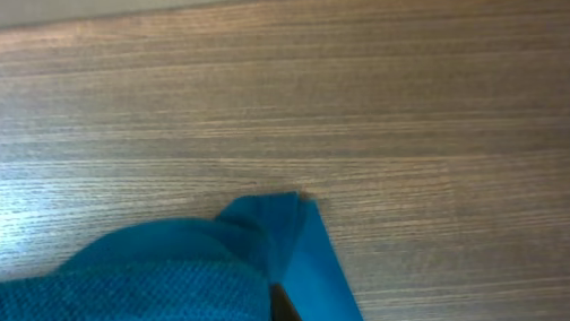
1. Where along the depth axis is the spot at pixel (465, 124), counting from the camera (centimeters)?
27.9 cm
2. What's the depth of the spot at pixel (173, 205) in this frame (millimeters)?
248 mm
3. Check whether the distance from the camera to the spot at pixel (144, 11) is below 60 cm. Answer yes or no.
yes
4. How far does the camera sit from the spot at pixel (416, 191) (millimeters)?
266 mm
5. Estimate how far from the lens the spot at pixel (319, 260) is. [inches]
9.8 in
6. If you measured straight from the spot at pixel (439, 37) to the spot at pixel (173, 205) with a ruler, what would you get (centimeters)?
23.4 cm
